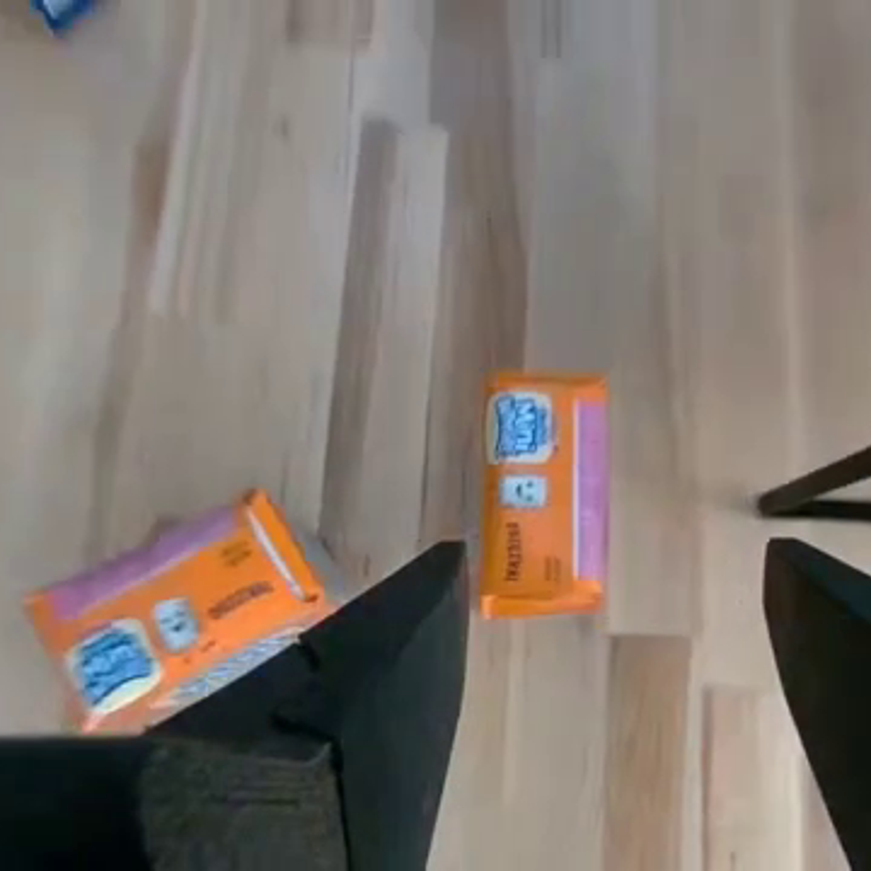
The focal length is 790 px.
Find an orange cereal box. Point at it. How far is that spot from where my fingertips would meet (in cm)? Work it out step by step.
Where the fingertips would meet: pixel (629, 570), depth ≈ 10.9 cm
Orange cereal box: pixel (545, 427), depth ≈ 24.3 cm
Ahead = object depth − fingertip depth = 24.3 − 10.9 = 13.4 cm
Right of the fingertips ≈ -1.3 cm
Down from the fingertips ≈ -2.2 cm
Total distance = √(ahead² + right² + down²) = √(13.4² + (-1.3)² + (-2.2)²) = 13.6 cm
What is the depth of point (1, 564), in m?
0.328
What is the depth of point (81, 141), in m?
0.375
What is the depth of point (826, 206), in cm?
42.7
